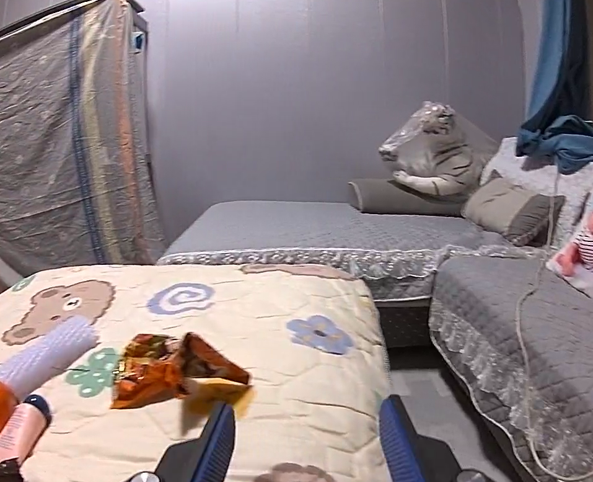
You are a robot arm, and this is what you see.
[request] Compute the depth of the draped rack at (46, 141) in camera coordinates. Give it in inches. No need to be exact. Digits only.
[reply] 58
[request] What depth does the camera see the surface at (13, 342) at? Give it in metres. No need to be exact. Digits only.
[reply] 0.43
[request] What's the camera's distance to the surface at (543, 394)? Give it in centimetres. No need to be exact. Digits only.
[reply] 59
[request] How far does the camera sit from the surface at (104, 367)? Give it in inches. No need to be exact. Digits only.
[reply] 15
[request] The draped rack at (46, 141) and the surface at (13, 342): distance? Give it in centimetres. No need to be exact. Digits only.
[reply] 141
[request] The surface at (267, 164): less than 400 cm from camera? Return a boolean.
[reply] true
